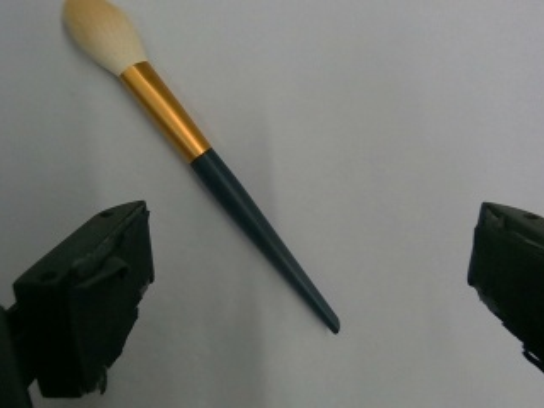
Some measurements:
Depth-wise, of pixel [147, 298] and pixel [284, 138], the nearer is pixel [147, 298].
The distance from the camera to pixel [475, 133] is 22.3 cm.
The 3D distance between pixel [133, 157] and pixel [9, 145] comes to 4.7 cm.
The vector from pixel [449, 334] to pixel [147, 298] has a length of 16.4 cm.
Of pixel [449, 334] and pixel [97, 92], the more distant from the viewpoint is pixel [449, 334].
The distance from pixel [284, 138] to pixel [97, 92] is 8.6 cm.
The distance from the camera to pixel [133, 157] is 16.1 cm.
